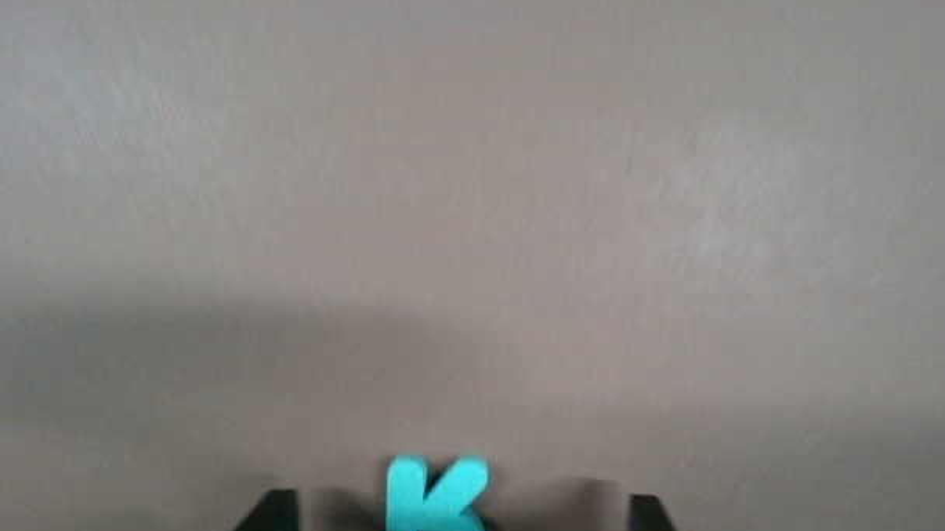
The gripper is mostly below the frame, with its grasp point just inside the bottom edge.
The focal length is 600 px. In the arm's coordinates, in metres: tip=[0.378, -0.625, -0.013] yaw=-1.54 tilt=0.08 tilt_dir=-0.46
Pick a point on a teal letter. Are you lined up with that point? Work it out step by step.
Teal letter: pixel (434, 527)
Spot straight below the gripper: (464, 527)
Error right in the image ≈ -0.007 m
Error up in the image ≈ 0.005 m
Image right, in the arm's axes = (cos(yaw), sin(yaw)) = (cos(-1.54), sin(-1.54)) = (0.031, -1.000)
Image up, in the arm's axes = (-sin(yaw), cos(yaw)) = (1.000, 0.031)
Move = error right × image right + error up × image up = -0.007 × (0.031, -1.000) + 0.005 × (1.000, 0.031) = (0.005, 0.007) m
Target = tip + move = (0.378, -0.625) + (0.005, 0.007) = (0.383, -0.618) m
Length of the move = √(0.005² + 0.007²) = 0.009 m
Lined up (within 0.02 m)? 0.009 < 0.02, so yes
